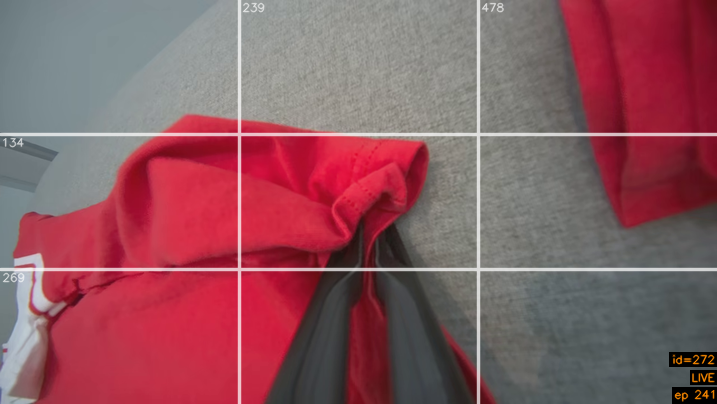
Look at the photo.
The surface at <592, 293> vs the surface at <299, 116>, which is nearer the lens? The surface at <592, 293>.
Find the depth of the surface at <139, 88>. 25.5 centimeters.
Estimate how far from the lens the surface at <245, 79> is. 15.7 centimeters.
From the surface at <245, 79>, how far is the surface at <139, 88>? 17.9 centimeters.
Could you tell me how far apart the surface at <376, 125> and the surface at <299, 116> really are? 4.1 centimeters.
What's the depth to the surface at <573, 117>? 7.7 centimeters.
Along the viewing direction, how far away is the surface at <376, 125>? 10.6 centimeters.
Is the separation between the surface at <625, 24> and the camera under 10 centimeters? Yes.
